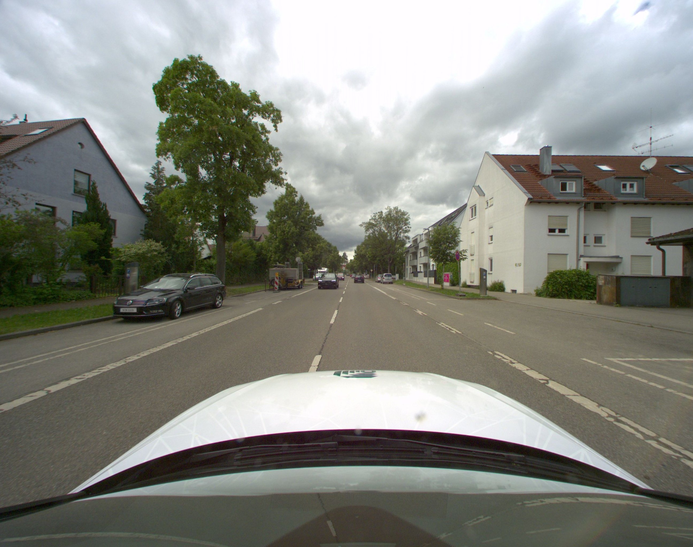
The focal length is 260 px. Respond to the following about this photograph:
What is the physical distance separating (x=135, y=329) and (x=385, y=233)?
157 feet

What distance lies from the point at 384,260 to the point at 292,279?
41.0 meters

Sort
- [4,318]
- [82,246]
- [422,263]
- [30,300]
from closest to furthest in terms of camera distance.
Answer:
[4,318]
[30,300]
[82,246]
[422,263]

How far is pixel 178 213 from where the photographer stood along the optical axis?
15.5 m

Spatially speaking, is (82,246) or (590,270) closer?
(82,246)

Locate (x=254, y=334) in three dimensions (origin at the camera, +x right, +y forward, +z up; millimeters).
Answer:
(-2447, 6539, -1554)

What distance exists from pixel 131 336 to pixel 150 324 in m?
1.71

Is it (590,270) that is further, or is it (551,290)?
(590,270)

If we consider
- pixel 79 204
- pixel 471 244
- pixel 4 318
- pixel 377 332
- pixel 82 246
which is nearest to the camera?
pixel 377 332

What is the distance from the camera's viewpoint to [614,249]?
18422 millimetres

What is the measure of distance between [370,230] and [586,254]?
38.4 metres

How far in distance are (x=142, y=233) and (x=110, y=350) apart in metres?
24.2

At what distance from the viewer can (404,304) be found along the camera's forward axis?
43.6ft

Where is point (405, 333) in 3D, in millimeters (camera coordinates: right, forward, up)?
(1406, 6757, -1580)

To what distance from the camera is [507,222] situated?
2073 centimetres

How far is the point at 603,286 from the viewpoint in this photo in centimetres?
1192

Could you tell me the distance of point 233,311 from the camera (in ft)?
34.4

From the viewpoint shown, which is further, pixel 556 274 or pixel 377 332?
pixel 556 274

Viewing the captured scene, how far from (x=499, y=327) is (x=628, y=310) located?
699cm

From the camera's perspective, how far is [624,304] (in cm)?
1128

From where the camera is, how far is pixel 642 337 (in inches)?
248

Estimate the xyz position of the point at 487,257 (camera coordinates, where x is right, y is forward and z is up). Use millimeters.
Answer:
(12469, 23796, 1331)

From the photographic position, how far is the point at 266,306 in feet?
39.8
